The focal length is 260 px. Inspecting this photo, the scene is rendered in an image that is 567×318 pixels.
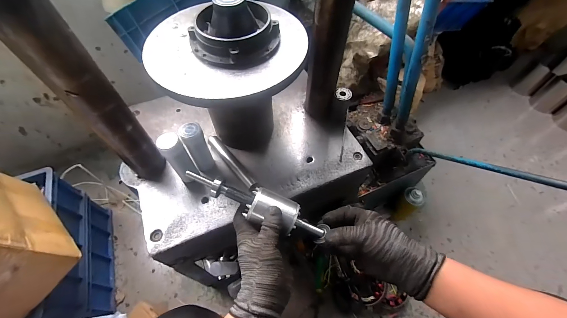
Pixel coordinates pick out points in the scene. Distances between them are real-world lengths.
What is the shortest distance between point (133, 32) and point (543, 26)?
191.9cm

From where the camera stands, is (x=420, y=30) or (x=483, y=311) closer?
(x=483, y=311)

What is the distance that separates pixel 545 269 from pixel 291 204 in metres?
0.985

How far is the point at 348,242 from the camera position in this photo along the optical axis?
0.369 m

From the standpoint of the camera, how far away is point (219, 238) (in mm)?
550

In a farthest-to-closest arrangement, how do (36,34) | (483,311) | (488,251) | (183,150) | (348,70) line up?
(488,251), (348,70), (183,150), (483,311), (36,34)

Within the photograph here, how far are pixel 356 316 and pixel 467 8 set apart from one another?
44.79 inches

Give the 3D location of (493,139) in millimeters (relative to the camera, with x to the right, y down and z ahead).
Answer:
(903, -83, 1103)

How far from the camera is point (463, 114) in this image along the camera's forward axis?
1151 mm

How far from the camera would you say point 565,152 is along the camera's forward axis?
1.060 metres

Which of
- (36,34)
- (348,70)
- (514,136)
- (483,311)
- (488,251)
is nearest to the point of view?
(36,34)

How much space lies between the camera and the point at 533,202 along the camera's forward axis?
926mm

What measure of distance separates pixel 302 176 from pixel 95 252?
2.308 feet

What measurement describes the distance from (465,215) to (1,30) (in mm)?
1184

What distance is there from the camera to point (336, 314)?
2.549ft

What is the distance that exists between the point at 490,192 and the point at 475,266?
11.08 inches

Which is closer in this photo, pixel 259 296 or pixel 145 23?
pixel 259 296

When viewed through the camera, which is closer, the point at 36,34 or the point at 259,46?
the point at 36,34

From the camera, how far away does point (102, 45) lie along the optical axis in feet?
2.750

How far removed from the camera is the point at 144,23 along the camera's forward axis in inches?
23.07

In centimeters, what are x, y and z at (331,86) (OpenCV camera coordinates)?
(10.0, -15.2, 53.6)

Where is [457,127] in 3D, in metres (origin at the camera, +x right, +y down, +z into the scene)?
(0.766, -0.137, 1.125)

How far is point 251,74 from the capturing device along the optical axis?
0.383 metres
